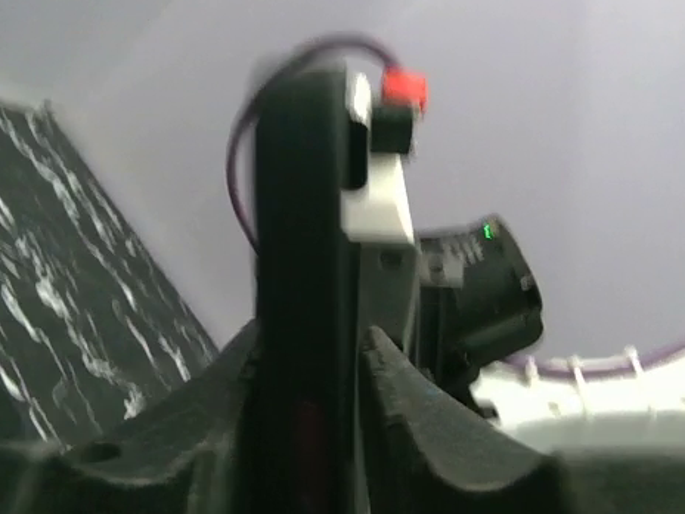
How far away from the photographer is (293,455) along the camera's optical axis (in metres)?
0.09

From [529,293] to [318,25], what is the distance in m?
0.60

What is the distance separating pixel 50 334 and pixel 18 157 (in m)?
0.27

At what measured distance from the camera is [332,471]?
0.09m

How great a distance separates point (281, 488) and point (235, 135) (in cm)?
78.9

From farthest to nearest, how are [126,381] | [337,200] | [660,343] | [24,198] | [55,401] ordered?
1. [660,343]
2. [24,198]
3. [126,381]
4. [55,401]
5. [337,200]

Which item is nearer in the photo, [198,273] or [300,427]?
[300,427]

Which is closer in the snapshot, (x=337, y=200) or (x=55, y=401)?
(x=337, y=200)

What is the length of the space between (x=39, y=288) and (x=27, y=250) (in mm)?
49

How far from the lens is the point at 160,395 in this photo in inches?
25.17

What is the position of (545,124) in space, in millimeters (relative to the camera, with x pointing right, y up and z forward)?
(235, 153, 746)

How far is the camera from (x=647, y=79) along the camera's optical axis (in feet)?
2.34

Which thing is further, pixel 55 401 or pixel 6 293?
pixel 6 293

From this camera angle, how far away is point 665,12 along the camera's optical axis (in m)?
0.70

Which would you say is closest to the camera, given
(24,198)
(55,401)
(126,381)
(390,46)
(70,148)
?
(55,401)

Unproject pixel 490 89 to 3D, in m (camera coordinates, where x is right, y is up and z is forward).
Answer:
(0.175, 0.198, 0.760)

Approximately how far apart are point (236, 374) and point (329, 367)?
2.2 cm

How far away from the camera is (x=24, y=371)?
0.51 meters

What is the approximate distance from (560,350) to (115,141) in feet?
2.14

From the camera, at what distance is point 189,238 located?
2.857 feet

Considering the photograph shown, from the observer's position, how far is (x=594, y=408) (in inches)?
14.57

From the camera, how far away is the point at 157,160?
879 millimetres

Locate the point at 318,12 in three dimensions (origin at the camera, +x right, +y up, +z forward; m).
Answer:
(-0.031, 0.311, 0.812)
